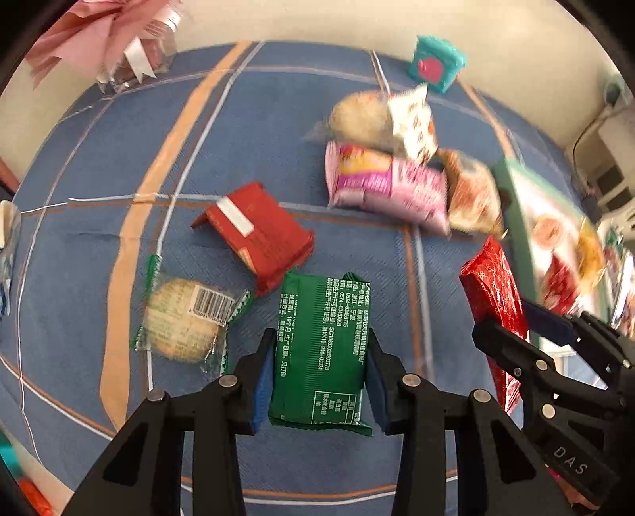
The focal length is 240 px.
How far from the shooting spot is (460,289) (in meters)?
0.175

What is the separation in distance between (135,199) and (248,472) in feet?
0.766

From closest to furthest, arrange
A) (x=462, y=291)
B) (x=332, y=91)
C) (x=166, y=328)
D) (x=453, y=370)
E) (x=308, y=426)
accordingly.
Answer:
(x=308, y=426) → (x=166, y=328) → (x=453, y=370) → (x=462, y=291) → (x=332, y=91)

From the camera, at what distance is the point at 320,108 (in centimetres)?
21.7

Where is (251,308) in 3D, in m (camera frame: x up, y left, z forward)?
(-0.023, 0.042, 0.153)

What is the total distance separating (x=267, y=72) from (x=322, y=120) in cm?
13.4

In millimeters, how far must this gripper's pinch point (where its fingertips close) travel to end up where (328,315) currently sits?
28

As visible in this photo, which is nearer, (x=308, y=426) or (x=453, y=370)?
(x=308, y=426)

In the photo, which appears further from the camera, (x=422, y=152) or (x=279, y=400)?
(x=422, y=152)

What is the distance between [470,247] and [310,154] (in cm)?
16.5

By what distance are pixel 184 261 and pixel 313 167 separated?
12.6 cm

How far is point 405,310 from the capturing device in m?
0.165

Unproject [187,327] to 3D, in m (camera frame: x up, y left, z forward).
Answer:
(-0.032, 0.075, 0.125)

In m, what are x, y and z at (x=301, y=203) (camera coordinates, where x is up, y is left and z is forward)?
(0.053, 0.011, 0.180)

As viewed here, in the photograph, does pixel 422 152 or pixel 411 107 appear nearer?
pixel 411 107

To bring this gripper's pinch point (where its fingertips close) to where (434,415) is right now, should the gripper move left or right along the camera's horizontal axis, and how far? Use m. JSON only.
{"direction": "right", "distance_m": 0.036}

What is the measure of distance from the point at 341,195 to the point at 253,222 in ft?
0.198

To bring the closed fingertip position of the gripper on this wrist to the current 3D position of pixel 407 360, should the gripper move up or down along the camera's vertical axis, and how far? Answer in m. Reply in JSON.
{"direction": "down", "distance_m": 0.026}

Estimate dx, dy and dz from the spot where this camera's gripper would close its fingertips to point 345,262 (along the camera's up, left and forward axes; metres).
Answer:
(0.042, -0.021, 0.040)

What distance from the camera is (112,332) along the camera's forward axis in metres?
0.132

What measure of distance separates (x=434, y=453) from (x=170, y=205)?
21.8cm

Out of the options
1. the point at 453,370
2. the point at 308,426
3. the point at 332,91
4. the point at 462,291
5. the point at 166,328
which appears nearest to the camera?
the point at 308,426

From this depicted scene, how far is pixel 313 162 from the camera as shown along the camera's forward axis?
0.193 metres

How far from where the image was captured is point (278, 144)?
19.6 centimetres

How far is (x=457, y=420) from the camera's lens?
6.2 cm

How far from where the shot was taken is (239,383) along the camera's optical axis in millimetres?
77

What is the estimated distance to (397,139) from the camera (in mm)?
164
